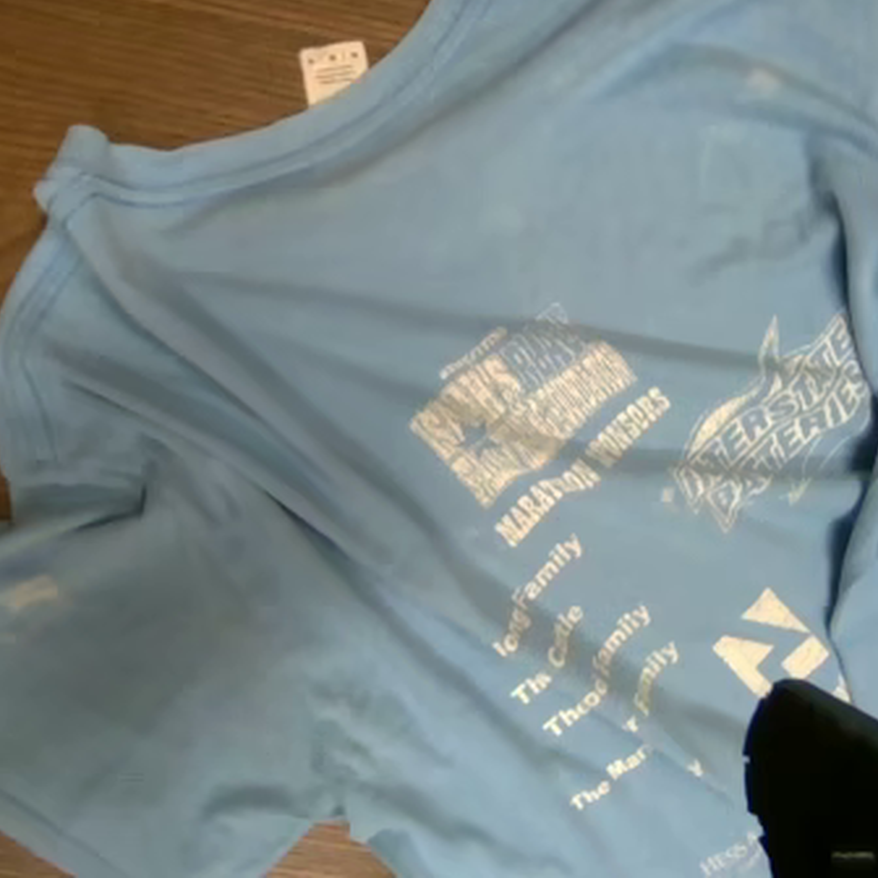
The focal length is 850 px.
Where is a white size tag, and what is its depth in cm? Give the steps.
Location: (335, 64)
Edges: (303, 78), (367, 67)
Size in the image = √((367 - 303)² + (78 - 67)²) = 65 px
Real size ≈ 2.6 cm
Distance from the camera = focal length · real size / size in the image = 850 · 2.6 / 65 = 34.0 cm
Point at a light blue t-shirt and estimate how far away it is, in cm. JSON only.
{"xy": [497, 359], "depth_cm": 34.5}
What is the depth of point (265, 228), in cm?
33.3
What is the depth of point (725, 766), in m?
0.359
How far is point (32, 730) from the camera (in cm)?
33.2
